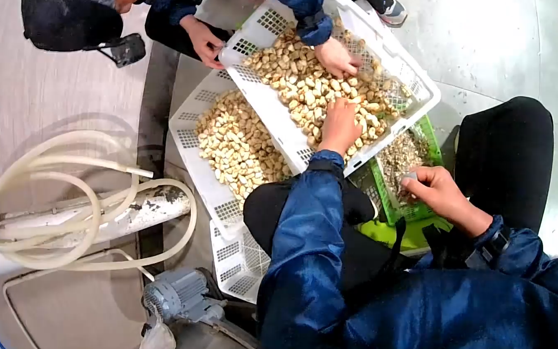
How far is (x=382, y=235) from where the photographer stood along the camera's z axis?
2.307 feet

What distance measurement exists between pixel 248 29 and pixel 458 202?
0.65 meters

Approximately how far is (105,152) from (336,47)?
1247mm

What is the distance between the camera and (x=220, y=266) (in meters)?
1.06

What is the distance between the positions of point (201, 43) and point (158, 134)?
99.1 centimetres

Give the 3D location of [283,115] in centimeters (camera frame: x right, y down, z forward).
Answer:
(1.0, -15.7, 66.8)

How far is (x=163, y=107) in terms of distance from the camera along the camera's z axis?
137.3 centimetres

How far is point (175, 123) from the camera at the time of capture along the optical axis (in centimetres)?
89.5

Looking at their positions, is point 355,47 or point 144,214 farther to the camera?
point 144,214

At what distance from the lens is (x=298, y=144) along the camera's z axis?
0.64m

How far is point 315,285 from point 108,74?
1348mm

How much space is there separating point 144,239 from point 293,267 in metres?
1.64

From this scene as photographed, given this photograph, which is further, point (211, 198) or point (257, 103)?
point (211, 198)

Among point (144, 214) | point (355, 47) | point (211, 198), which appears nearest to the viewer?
point (355, 47)

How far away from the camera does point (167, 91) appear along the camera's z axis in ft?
4.38

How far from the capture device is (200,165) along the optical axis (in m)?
0.90

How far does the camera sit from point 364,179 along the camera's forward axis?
0.86 metres

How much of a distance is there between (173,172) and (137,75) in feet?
1.94

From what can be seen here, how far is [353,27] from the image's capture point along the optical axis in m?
0.59

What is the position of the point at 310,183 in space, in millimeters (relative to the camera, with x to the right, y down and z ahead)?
(52, 15, 417)

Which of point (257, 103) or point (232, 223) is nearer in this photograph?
point (257, 103)

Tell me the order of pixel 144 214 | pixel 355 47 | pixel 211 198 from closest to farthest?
pixel 355 47, pixel 211 198, pixel 144 214

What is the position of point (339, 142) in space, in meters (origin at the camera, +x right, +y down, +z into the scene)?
(0.118, -0.061, 0.482)
